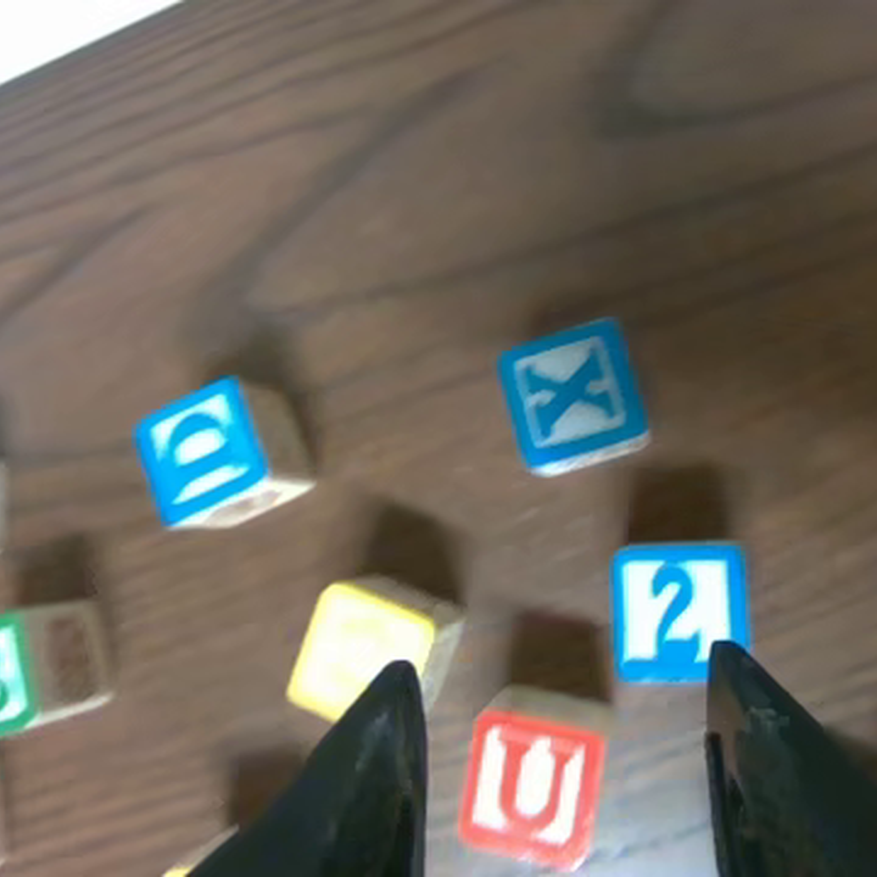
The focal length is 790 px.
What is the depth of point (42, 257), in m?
0.26
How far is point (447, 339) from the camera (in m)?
0.23
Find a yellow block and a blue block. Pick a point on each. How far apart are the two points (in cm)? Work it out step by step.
Yellow block: pixel (369, 632), depth ≈ 19.2 cm
Blue block: pixel (678, 583), depth ≈ 18.1 cm
Gap in the image plane ≈ 7.5 cm
Depth gap = 19.2 - 18.1 = 1.1 cm
Straight-line distance = sqrt(gap in the image plane^2 + depth gap^2) = sqrt(7.5^2 + 1.1^2) = 7.6 cm
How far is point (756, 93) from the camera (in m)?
0.23
